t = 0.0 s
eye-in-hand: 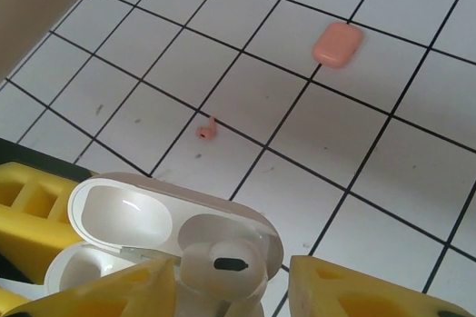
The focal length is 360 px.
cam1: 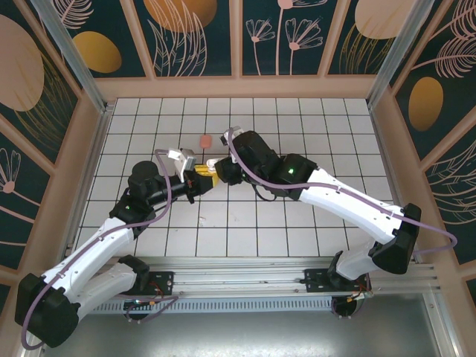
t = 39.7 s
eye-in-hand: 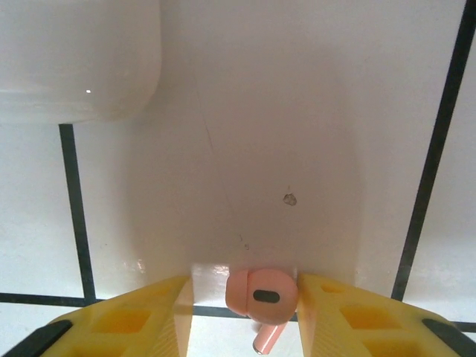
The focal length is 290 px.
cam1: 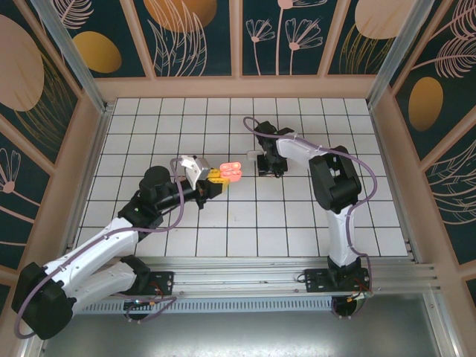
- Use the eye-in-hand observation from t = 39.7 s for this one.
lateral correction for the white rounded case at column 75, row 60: left
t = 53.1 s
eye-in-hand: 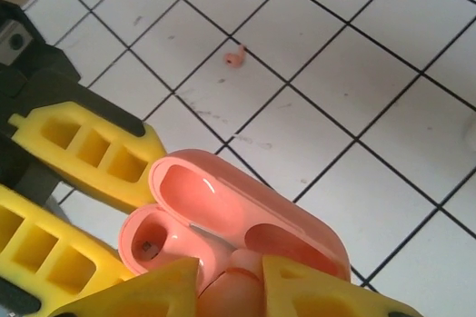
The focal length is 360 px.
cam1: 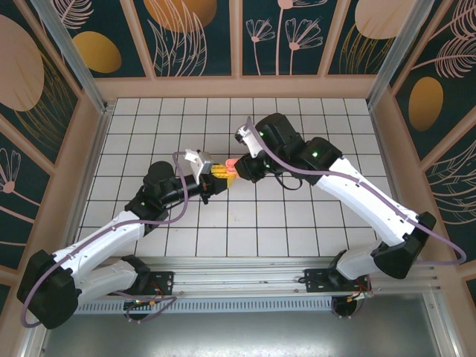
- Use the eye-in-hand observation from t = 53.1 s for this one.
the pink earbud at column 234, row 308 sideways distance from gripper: 0.001m right
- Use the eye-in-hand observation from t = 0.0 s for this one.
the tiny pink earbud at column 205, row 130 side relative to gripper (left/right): left
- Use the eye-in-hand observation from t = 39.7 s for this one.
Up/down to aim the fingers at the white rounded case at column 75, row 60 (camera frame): up
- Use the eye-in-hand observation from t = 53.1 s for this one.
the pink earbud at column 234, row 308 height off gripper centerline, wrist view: 0.007m down
